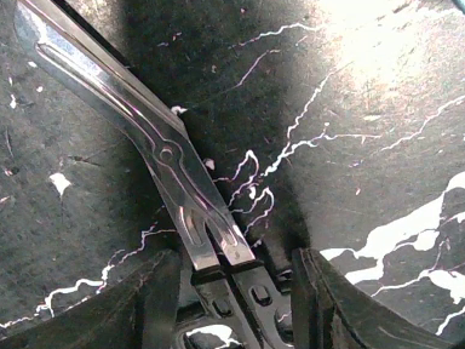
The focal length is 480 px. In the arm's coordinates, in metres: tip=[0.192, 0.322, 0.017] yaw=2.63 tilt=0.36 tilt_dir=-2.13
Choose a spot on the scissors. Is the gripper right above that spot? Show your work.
Scissors: pixel (241, 299)
Where the gripper would land: (234, 255)
Gap right in the image ≈ 0.002 m
Gap up in the image ≈ -0.018 m
Image right, in the arm's axes = (cos(yaw), sin(yaw)) = (cos(2.63), sin(2.63)) = (-0.872, 0.490)
Image up, in the arm's axes = (-sin(yaw), cos(yaw)) = (-0.490, -0.872)
Move = gap right * image right + gap up * image up = 0.002 * (-0.872, 0.490) + (-0.018) * (-0.490, -0.872) = (0.007, 0.017) m
New position = tip + move = (0.192, 0.322) + (0.007, 0.017) = (0.199, 0.339) m
Distance to move = sqrt(0.007^2 + 0.017^2) = 0.018 m
Lined up (within 0.02 m)? 0.018 < 0.02, so yes
